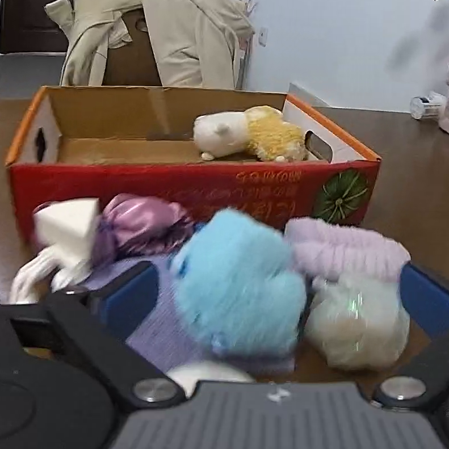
To centre the red cardboard box @ (104, 143), which direction would be productive to pan, left or right? -> left
If a fog effect that thickens with distance were added to this image, which of the blue fluffy toy @ (240, 299) or the yellow-and-white plush @ (259, 130) would look more washed out? -> the yellow-and-white plush
